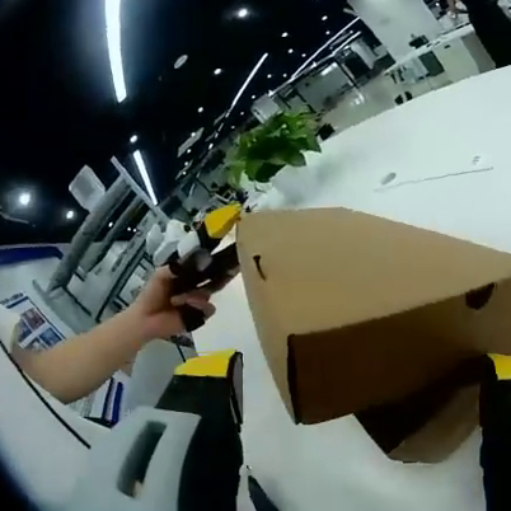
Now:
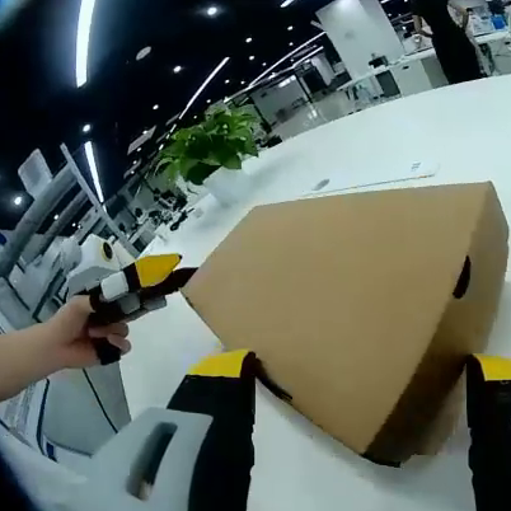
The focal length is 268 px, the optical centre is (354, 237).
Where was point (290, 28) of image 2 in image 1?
[324, 18]
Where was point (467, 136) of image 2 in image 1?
out of view
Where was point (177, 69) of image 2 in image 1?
[217, 71]
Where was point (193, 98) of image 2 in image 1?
[238, 96]
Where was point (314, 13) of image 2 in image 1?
[345, 1]
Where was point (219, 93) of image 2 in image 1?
[262, 88]
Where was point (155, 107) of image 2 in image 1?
[200, 109]
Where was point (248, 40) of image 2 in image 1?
[284, 34]
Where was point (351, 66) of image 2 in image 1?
[392, 49]
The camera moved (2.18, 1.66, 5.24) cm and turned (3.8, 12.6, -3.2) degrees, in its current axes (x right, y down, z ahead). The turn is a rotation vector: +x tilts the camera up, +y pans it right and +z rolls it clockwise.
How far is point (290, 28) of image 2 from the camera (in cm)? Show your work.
Match in image 1: (324, 18)
Lens distortion: too large to triangulate
Estimated depth: about 421.4 cm
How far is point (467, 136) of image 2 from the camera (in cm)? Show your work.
Match in image 1: out of view, so can't triangulate
Estimated depth: about 42.2 cm
